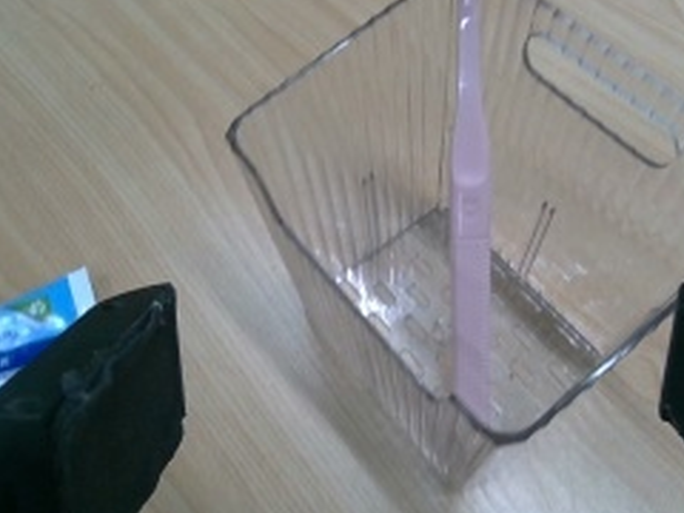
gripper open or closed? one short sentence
The gripper is open.
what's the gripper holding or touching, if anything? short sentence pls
It doesn't appear to be holding anything.
When you look at this picture and think about how far things are from the camera, which would you say is nearer, the point at (66, 477) or the toothbrush at (465, 198)?
The point at (66, 477)
For this image, determine the depth of the point at (491, 27).
7.2 inches
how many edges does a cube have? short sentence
A cube has 12 edges.
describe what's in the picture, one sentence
A clear ribbed plastic bin with a pale pink toothbrush-like handle standing in it sits on a light wood-grain surface, with part of a blue and white package at the left and black gripper fingers at the edges.
Okay, how far behind the point at (654, 155) does the point at (639, 226) sit?
1.1 inches
